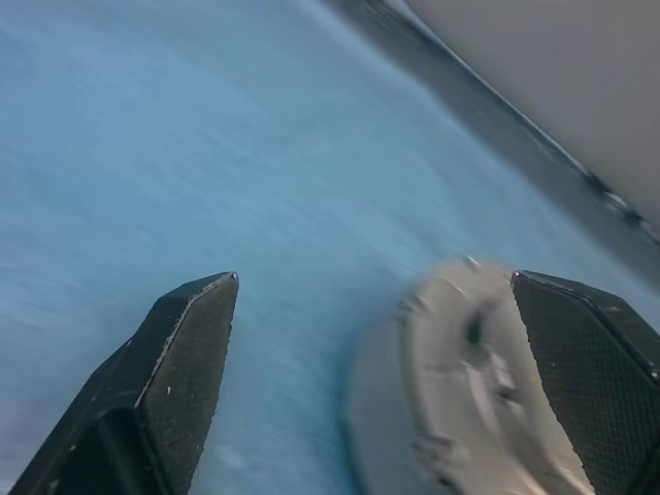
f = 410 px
How far does the point at [366, 147] lie from the point of view of this shot?
=> 10.2 inches
How far does the point at [529, 343] lie from the point of view of this shot?
=> 3.8 inches
How far does the point at [604, 300] lie from the point of view of this shot?
=> 2.9 inches
How far does the point at [321, 340] lie from the point of view of this shot?
=> 5.4 inches
How far does the point at [521, 201] lie from the point of view of this shot?
=> 14.4 inches
How far does the point at [187, 409] lie from the point of view of this shot?
=> 2.9 inches
The point at [79, 274] is how far from the camera?
=> 4.2 inches
What's the length of the vector from the point at [366, 147] to the point at [604, 300]?
=> 7.9 inches
